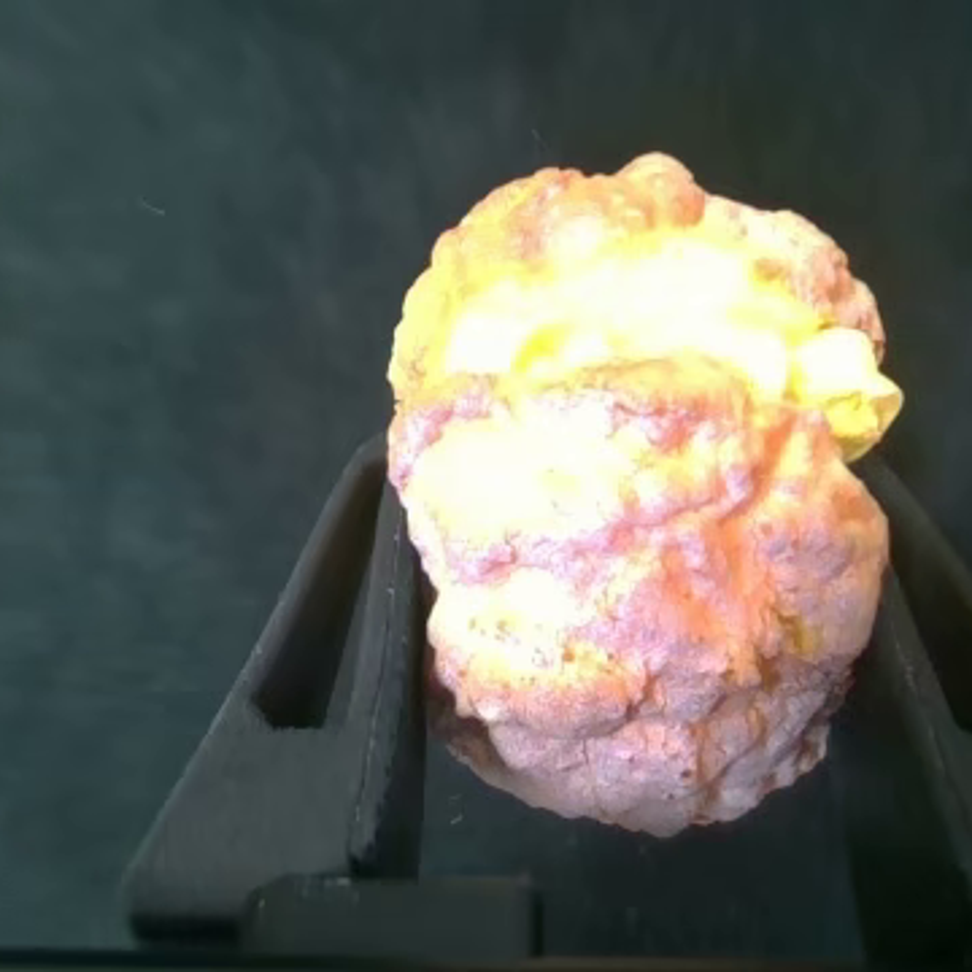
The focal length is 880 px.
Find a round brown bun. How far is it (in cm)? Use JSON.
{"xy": [646, 395], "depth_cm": 9.4}
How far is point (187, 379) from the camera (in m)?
0.143
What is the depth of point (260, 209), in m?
0.135
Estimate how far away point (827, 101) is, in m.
0.124
